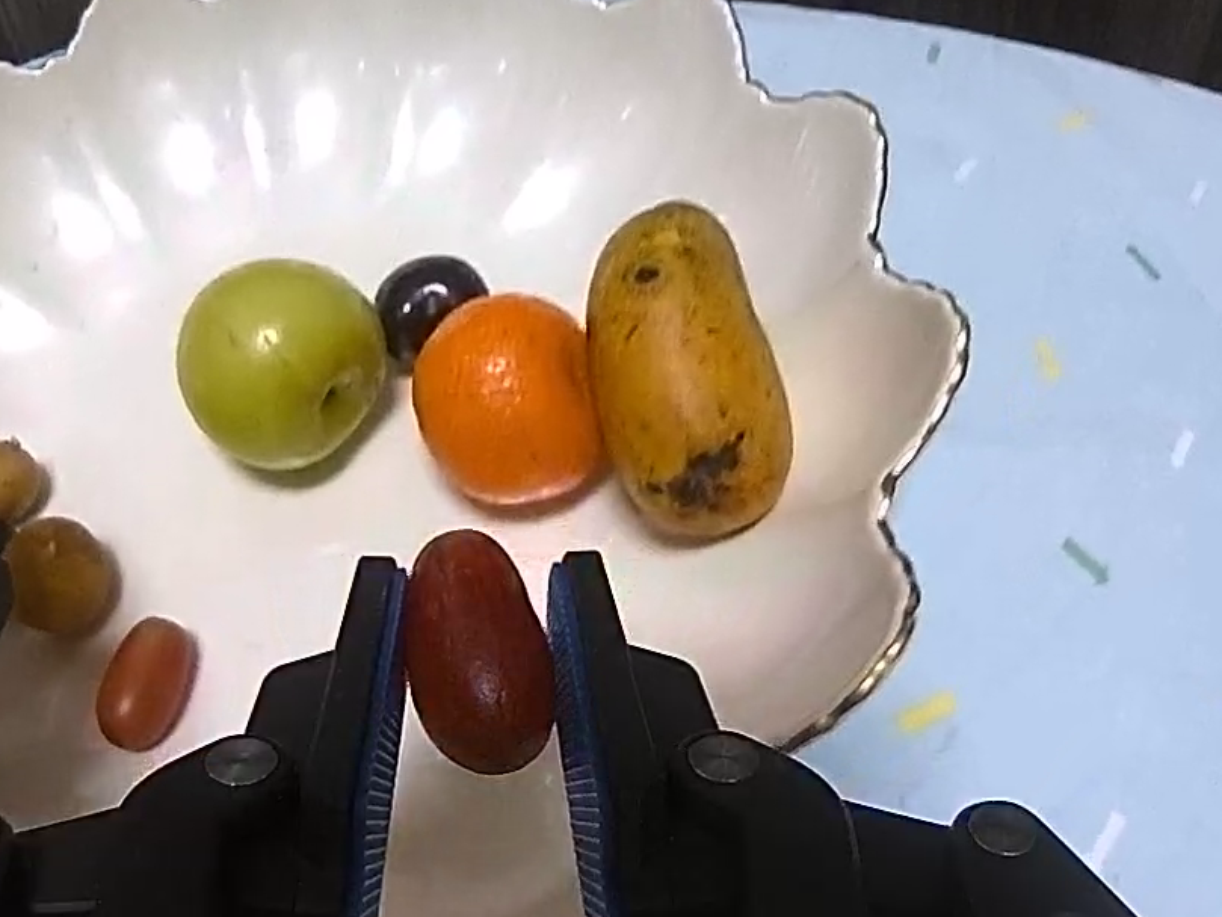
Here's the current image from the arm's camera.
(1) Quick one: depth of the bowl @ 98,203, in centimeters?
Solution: 27.0 centimeters or so.
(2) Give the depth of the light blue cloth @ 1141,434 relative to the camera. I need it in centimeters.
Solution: The light blue cloth @ 1141,434 sits about 20.7 centimeters away.
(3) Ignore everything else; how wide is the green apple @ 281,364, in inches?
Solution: I'd say 1.9 inches.
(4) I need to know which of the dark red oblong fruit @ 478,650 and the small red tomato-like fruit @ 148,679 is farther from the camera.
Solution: The more distant is the small red tomato-like fruit.
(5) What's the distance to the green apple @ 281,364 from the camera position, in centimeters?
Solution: Looks like 19.5 centimeters.
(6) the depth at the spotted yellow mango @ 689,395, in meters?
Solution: It's roughly 0.170 meters from the lens.
